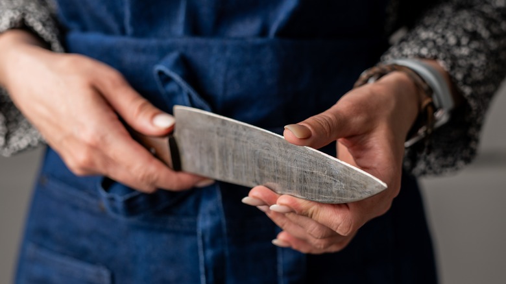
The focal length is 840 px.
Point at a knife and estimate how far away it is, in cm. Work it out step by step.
Location: (257, 158)
Edge pixels: (134, 135), (383, 189)
Apparent size = sqrt((383 - 134)^2 + (189 - 135)^2) = 255 px
True size: about 17.5 cm
Depth = focal length * true size / apparent size = 840 * 17.5 / 255 = 57.6 cm
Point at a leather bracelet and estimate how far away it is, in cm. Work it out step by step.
Location: (425, 106)
Edge pixels: (379, 64), (433, 131)
Apparent size = sqrt((433 - 379)^2 + (131 - 64)^2) = 86 px
True size: about 6.6 cm
Depth = focal length * true size / apparent size = 840 * 6.6 / 86 = 64.5 cm
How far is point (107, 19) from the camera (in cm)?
73.5
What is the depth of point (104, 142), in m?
0.682
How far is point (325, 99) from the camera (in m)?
0.682
